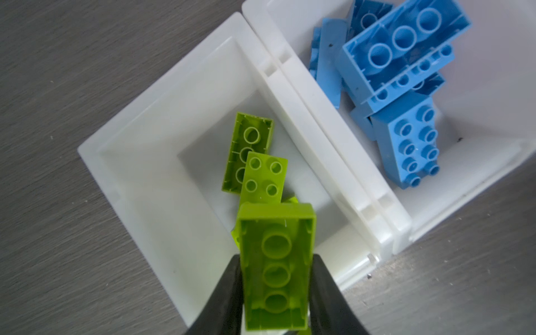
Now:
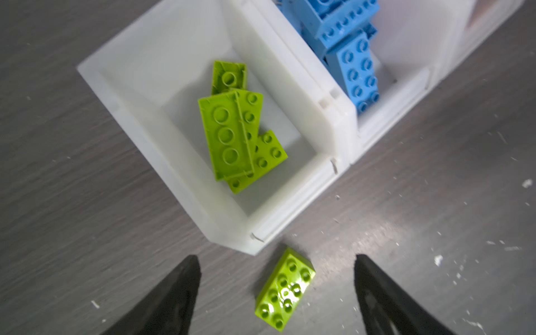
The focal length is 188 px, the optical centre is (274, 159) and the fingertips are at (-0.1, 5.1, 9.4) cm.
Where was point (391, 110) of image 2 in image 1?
[457, 196]
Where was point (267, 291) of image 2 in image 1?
out of view
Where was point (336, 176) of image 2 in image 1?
[372, 267]
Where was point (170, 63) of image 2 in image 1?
[184, 120]
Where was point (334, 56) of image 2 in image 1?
[384, 125]
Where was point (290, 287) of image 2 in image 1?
out of view
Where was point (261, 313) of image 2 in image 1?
out of view
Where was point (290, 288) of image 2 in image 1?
out of view
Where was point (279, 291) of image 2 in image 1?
out of view
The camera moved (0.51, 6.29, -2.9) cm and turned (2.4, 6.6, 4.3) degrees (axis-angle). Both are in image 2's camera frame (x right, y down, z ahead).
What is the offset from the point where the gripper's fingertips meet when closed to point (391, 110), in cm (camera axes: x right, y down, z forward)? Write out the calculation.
Match in image 1: (457, 196)
Lens distortion: small
Without the rotation = (457, 196) rotated by (-2.4, -6.6, -4.3) degrees = (422, 188)
Shift in y = 188 - 110 = 78 px
Pixels from centre = 188 - 159 = 29 px
Depth = (focal length * move down - pixels from centre * move ahead) / shift = (188 * 6.29 - 29 * (-2.9)) / 78 = (1182.52 - (-84.1)) / 78 = 1266.62 / 78 = 16.2 cm
Right of the camera: about 10.1 cm
Down from the camera: about -4.0 cm
Offset = (right, down, depth) - fingertips = (10.1, -4.0, 16.2) - (-0.1, 5.1, 9.4) = (10.2, -9.1, 6.8) cm
Between the fingers? no
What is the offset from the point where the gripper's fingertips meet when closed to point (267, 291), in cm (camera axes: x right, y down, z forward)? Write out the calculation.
Match in image 1: out of view, so can't triangulate
Depth: about 18.1 cm
Right of the camera: about -0.7 cm
Down from the camera: about 12.0 cm
Offset = (right, down, depth) - fingertips = (-0.7, 12.0, 18.1) - (-0.1, 5.1, 9.4) = (-0.6, 6.9, 8.7) cm
Between the fingers? no
